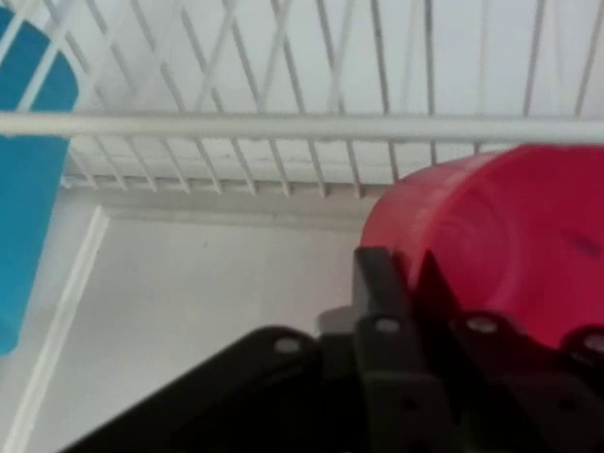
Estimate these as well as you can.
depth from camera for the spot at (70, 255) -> It's roughly 27.8 cm from the lens.
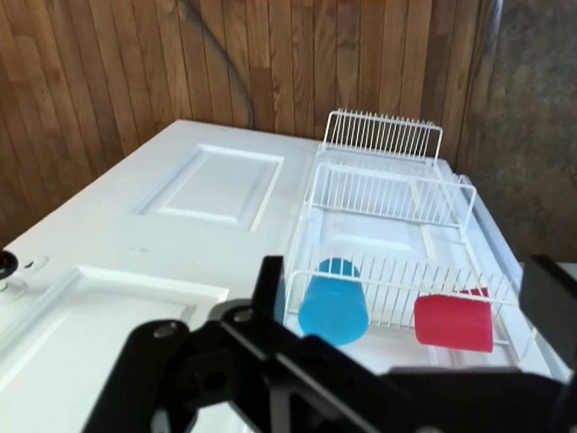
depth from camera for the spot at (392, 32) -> It's roughly 111.5 cm from the lens.
